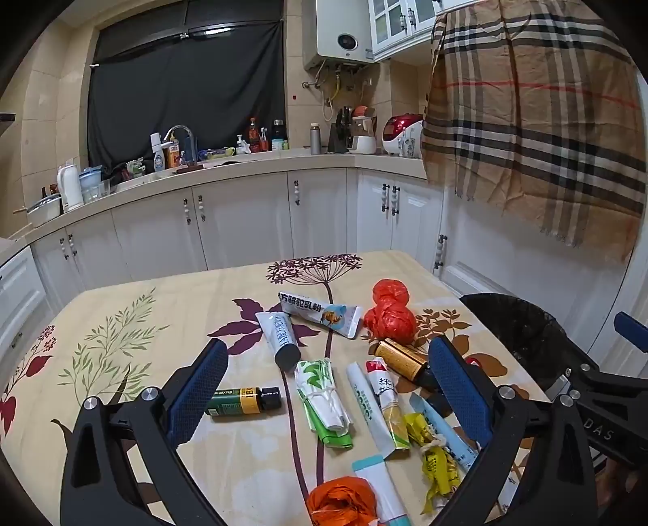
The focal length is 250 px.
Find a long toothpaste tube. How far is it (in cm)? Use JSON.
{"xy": [343, 318], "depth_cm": 28.3}
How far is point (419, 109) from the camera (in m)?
1.255
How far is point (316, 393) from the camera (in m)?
0.185
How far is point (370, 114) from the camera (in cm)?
137.4
